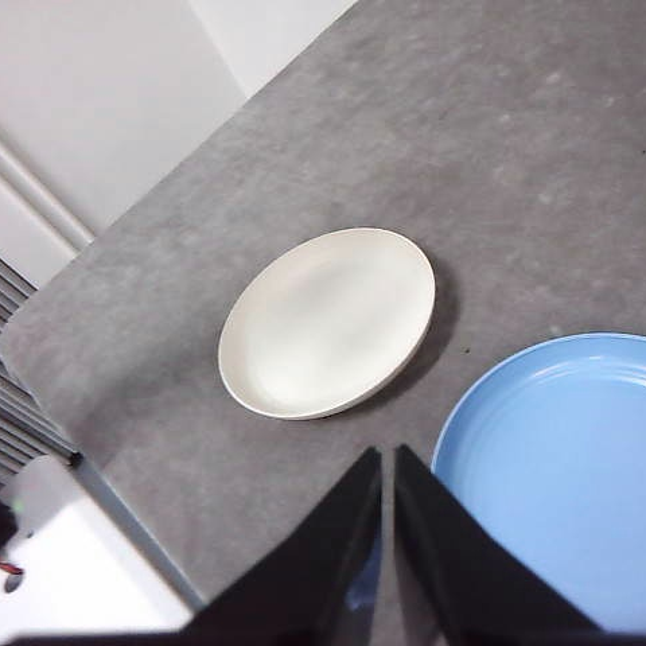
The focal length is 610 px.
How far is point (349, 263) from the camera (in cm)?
56.2
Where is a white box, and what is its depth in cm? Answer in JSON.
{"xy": [53, 565], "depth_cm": 49.3}
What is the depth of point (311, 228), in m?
0.636
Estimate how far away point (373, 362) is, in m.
0.479
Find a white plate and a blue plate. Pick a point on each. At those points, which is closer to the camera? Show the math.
White plate: at (327, 319), depth ≈ 53.7 cm
Blue plate: at (617, 479), depth ≈ 36.4 cm
Compare the depths: 36.4 < 53.7
Closer to the camera: blue plate
